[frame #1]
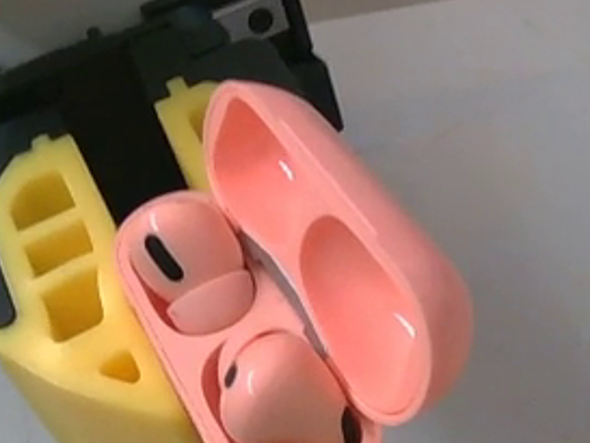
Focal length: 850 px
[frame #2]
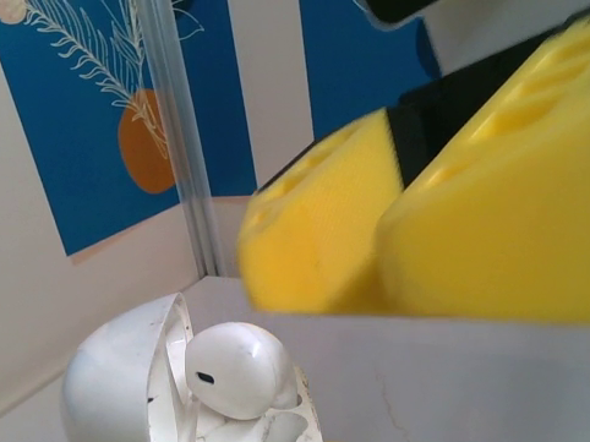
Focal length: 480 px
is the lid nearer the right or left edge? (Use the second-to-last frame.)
Right
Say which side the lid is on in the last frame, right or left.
Left
